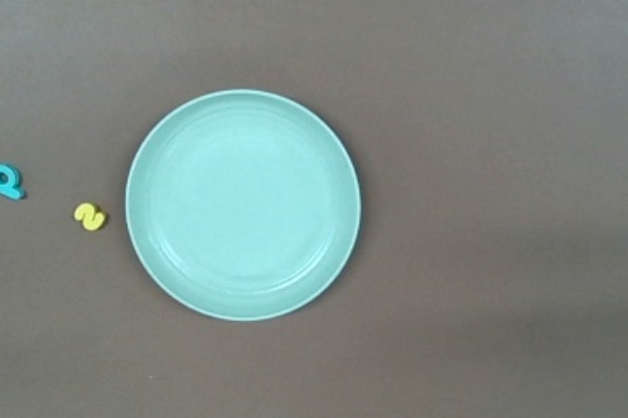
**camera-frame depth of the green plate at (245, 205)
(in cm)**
56.7

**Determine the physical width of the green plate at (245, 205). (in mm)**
200

